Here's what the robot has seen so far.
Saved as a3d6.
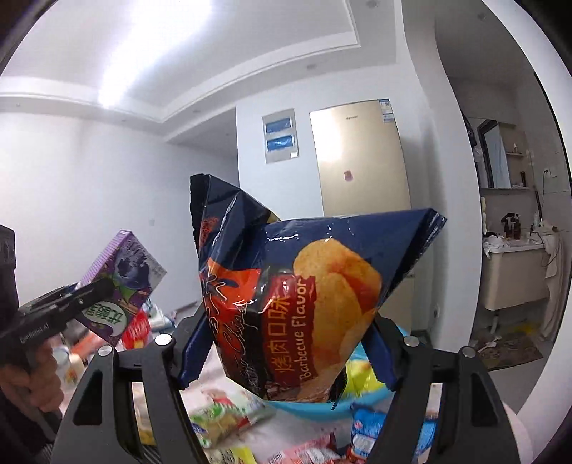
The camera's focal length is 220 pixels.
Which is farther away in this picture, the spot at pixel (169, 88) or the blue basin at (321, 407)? The spot at pixel (169, 88).
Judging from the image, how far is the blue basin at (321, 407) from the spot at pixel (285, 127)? 2044 mm.
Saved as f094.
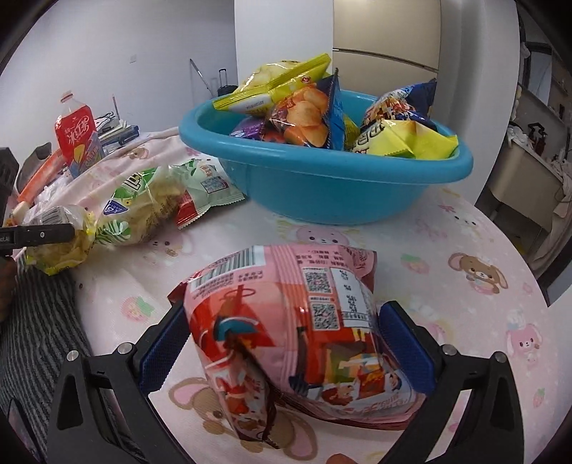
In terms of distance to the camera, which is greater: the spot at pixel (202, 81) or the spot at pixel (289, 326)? The spot at pixel (202, 81).
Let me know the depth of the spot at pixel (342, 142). 187 mm.
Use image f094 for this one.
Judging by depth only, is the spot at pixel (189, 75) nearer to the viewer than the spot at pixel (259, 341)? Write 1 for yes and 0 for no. 0
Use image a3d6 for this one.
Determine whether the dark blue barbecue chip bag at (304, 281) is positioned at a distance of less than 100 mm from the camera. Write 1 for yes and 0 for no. 1
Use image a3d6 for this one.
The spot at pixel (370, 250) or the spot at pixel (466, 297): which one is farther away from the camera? The spot at pixel (466, 297).
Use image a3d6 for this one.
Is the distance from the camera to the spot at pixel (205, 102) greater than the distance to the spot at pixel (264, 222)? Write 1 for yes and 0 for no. 1
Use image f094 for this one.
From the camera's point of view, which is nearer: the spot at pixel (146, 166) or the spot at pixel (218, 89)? The spot at pixel (146, 166).
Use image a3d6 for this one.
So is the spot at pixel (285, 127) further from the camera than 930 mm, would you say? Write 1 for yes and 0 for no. 1
